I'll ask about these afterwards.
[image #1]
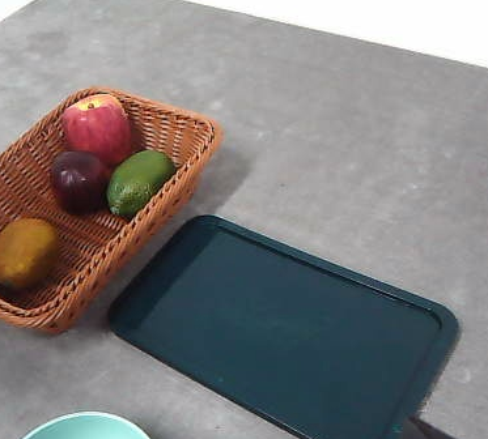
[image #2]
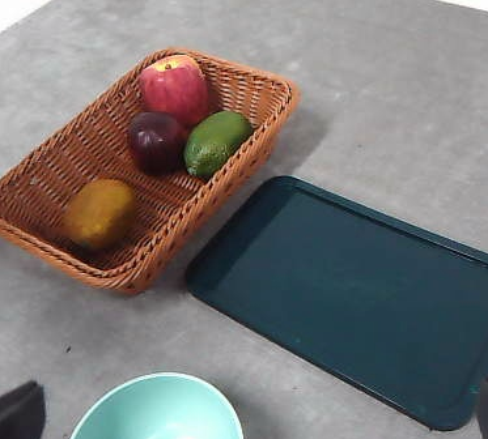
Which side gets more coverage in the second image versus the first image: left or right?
left
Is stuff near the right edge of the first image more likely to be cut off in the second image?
yes
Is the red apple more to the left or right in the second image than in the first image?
right
